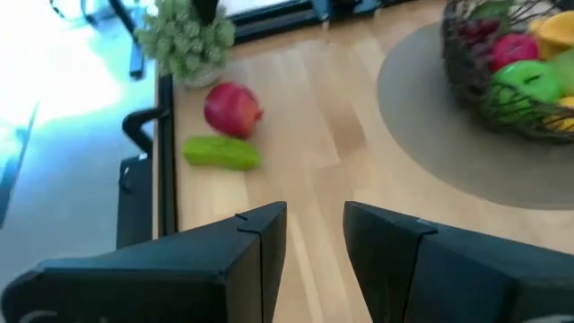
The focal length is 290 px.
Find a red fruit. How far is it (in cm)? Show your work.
Position in the image: (231, 111)
Edges: (207, 97), (256, 121)
Size in the image = √((256 − 207)² + (121 − 97)²) = 55 px
Real size ≈ 8.0 cm
Depth = focal length × real size ÷ size in the image = 290 × 8.0 ÷ 55 = 42.2 cm
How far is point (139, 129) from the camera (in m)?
0.51
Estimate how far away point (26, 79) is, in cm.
201.1
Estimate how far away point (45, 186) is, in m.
1.50
